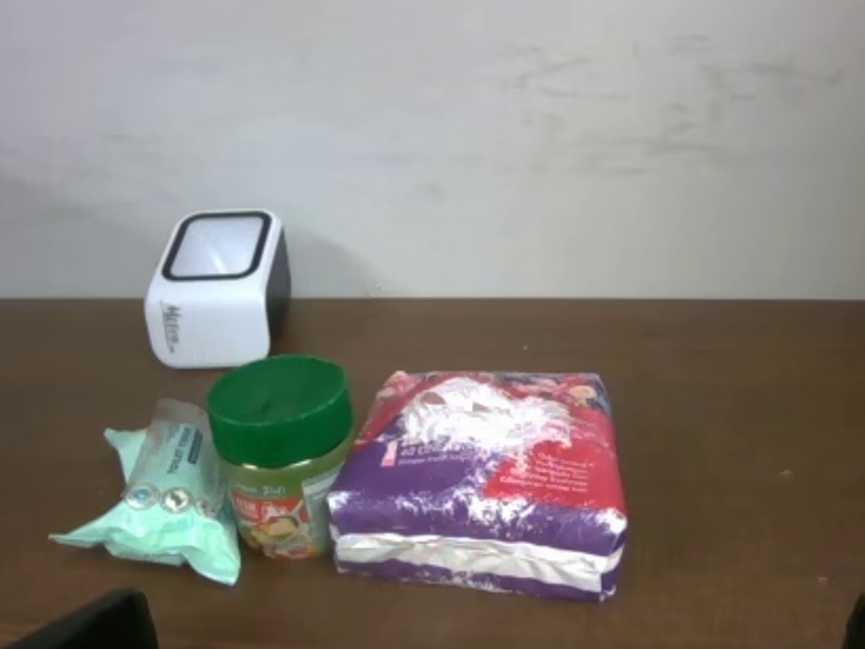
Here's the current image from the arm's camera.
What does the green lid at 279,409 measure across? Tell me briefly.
Around 6.1 cm across.
